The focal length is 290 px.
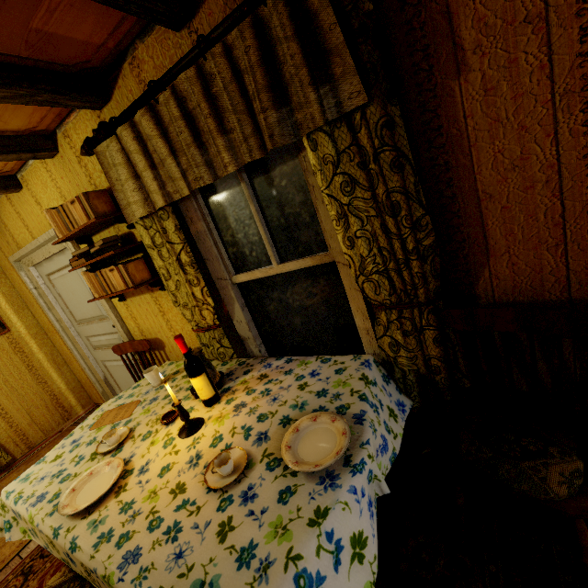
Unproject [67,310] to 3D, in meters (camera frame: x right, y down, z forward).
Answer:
(-2.83, 0.21, 3.67)

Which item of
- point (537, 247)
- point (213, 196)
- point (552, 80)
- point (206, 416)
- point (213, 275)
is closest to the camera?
point (552, 80)

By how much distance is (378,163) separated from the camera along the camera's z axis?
47.9 inches

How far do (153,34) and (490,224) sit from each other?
198cm

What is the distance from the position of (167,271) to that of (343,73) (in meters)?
1.66

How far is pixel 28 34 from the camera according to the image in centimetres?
137

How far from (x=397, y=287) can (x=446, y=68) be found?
898 mm

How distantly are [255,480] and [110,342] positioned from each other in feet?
10.2

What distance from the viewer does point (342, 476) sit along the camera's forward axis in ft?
3.45

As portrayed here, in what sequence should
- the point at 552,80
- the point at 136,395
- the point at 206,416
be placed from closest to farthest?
the point at 552,80
the point at 206,416
the point at 136,395

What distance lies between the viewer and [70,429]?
409 cm

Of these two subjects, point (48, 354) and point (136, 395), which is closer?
point (136, 395)

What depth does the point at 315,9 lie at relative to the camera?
1067 mm

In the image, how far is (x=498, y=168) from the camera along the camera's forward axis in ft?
3.92

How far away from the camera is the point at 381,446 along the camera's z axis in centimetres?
124

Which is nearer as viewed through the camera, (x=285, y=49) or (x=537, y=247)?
(x=285, y=49)

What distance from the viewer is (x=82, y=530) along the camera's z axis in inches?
49.0

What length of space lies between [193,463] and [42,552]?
2.17 metres

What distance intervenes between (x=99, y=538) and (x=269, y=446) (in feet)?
2.44

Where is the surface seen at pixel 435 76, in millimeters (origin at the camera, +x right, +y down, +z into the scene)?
(557, -858, 1161)

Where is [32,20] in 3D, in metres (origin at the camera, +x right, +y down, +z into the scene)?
(-1.16, -1.21, 1.30)

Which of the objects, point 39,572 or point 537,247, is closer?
point 537,247

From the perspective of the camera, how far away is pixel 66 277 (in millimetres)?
3311
